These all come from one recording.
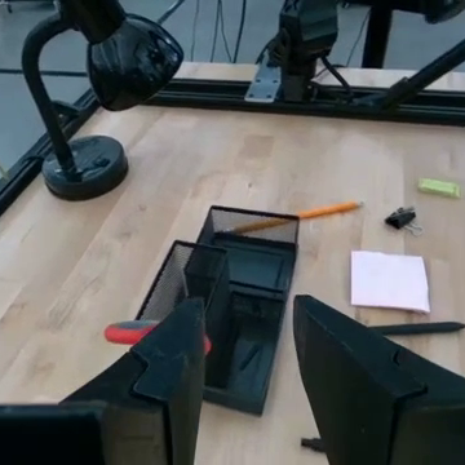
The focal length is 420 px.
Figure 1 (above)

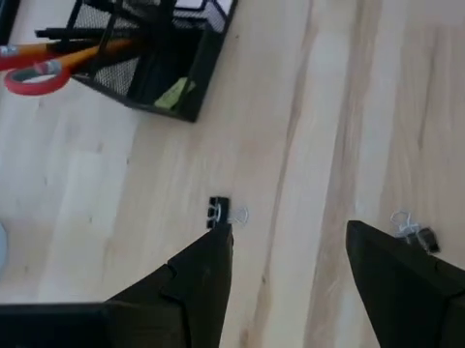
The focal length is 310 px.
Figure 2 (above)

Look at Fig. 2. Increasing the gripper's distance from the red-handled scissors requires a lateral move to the right.
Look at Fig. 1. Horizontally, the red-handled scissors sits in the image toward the left.
